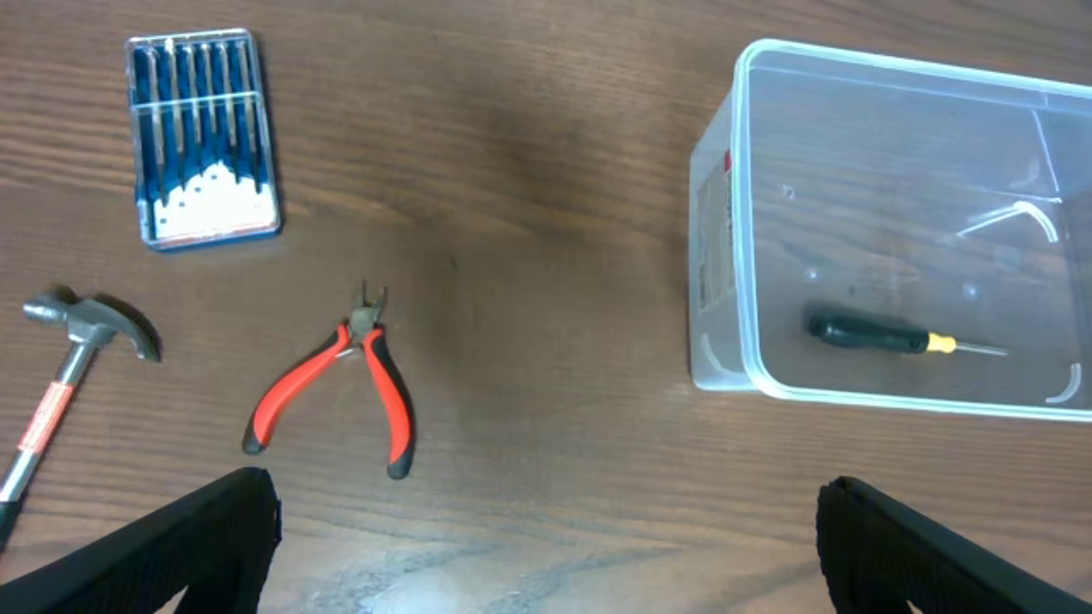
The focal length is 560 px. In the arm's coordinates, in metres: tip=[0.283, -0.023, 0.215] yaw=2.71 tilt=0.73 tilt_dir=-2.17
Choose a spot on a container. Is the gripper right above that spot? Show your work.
Container: at (893, 169)
Where the gripper would land: (486, 470)
Offset right in the image ≈ 0.276 m
Offset up in the image ≈ 0.205 m
Image right, in the arm's axes = (cos(yaw), sin(yaw)) = (cos(2.71), sin(2.71)) = (-0.908, 0.418)
Image up, in the arm's axes = (-sin(yaw), cos(yaw)) = (-0.418, -0.908)
Move = offset right · image right + offset up · image up = 0.276 · (-0.908, 0.418) + 0.205 · (-0.418, -0.908) = (-0.336, -0.071) m
Target = tip + move = (0.283, -0.023) + (-0.336, -0.071) = (-0.053, -0.094) m
Length of the move = √((-0.336)² + (-0.071)²) = 0.343 m
Lined up (within 0.02 m)? 0.343 ≥ 0.02, so no
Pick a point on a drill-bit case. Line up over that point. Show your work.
Drill-bit case: at (202, 147)
Where the gripper would land: (486, 470)
Offset right in the image ≈ -0.175 m
Offset up in the image ≈ 0.181 m
Image right, in the arm's axes = (cos(yaw), sin(yaw)) = (cos(2.71), sin(2.71)) = (-0.908, 0.418)
Image up, in the arm's axes = (-sin(yaw), cos(yaw)) = (-0.418, -0.908)
Move = offset right · image right + offset up · image up = -0.175 · (-0.908, 0.418) + 0.181 · (-0.418, -0.908) = (0.083, -0.237) m
Target = tip + move = (0.283, -0.023) + (0.083, -0.237) = (0.366, -0.260) m
Length of the move = √(0.083² + (-0.237)²) = 0.251 m
Lined up before moving (within 0.02 m)? 0.251 ≥ 0.02, so no
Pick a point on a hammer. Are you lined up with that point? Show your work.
Hammer: at (92, 321)
Where the gripper would land: (486, 470)
Offset right in the image ≈ -0.210 m
Offset up in the image ≈ 0.073 m
Image right, in the arm's axes = (cos(yaw), sin(yaw)) = (cos(2.71), sin(2.71)) = (-0.908, 0.418)
Image up, in the arm's axes = (-sin(yaw), cos(yaw)) = (-0.418, -0.908)
Move = offset right · image right + offset up · image up = -0.210 · (-0.908, 0.418) + 0.073 · (-0.418, -0.908) = (0.160, -0.154) m
Target = tip + move = (0.283, -0.023) + (0.160, -0.154) = (0.443, -0.177) m
Length of the move = √(0.160² + (-0.154)²) = 0.222 m
Lined up (within 0.02 m)? 0.222 ≥ 0.02, so no
